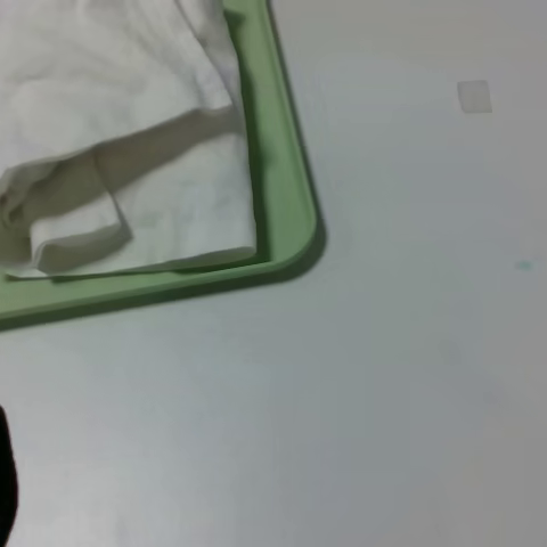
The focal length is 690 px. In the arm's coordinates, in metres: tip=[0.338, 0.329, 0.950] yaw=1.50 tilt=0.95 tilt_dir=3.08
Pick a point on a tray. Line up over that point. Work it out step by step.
Tray: pixel (287, 195)
Going straight down, the gripper lands: below the image
Offset right in the image: about 0.007 m
Offset up in the image: about 0.237 m
Image right, in the arm's axes = (cos(yaw), sin(yaw)) = (cos(1.50), sin(1.50)) = (0.071, 0.997)
Image up, in the arm's axes = (-sin(yaw), cos(yaw)) = (-0.997, 0.071)
Move = offset right * image right + offset up * image up = 0.007 * (0.071, 0.997) + 0.237 * (-0.997, 0.071) = (-0.236, 0.024) m
Target = tip + move = (0.338, 0.329) + (-0.236, 0.024) = (0.102, 0.353) m
Distance to move = sqrt((-0.236)^2 + 0.024^2) = 0.237 m
Lined up already (within 0.02 m)? 0.237 >= 0.02, so no
